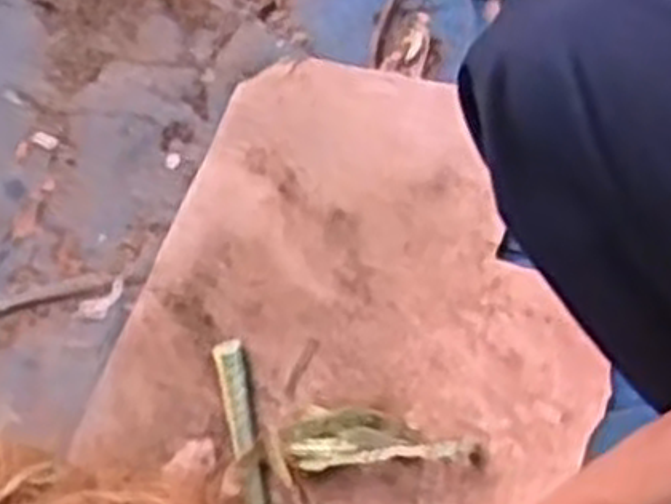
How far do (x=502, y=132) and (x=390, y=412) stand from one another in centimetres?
49.6

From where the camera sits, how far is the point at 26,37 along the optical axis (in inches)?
46.76

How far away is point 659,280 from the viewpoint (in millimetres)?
474

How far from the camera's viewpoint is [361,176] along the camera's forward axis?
101.8 cm

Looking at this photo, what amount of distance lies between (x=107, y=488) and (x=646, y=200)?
0.531 meters

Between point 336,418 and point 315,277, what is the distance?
0.398 feet

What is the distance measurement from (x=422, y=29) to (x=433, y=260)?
0.780 ft

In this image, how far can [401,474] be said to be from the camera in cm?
90.8

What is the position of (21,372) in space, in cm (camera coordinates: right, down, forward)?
(-24.6, 9.4, 102.0)

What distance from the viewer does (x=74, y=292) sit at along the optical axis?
1.040m

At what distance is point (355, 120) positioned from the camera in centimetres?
104.6

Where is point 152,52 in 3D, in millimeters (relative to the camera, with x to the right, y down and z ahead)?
(-167, -186, 1157)

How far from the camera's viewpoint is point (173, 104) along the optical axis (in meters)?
1.112

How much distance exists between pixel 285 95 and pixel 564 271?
0.623 m

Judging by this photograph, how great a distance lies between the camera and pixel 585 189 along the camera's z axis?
0.462m

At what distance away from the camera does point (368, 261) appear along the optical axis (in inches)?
38.92

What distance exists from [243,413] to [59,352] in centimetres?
17.3

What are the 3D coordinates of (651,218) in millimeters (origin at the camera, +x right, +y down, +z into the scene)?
(122, -13, 462)
